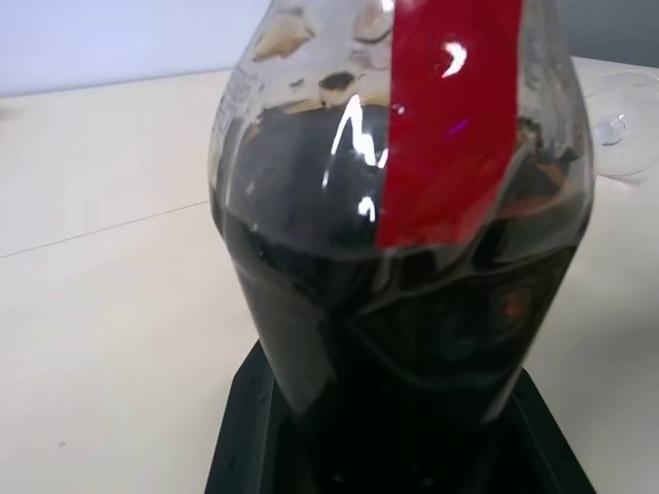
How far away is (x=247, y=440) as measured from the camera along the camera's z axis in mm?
58

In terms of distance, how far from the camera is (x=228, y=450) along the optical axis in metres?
0.060

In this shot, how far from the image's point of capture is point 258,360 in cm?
7.2

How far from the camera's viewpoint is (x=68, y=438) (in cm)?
13.4

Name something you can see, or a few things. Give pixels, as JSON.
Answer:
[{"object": "drink", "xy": [412, 350]}, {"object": "bottle", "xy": [403, 238]}, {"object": "glossy red label strip", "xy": [453, 112]}]

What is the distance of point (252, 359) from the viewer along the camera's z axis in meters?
0.077

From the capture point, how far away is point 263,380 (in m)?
0.064

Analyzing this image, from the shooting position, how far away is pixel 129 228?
0.246m
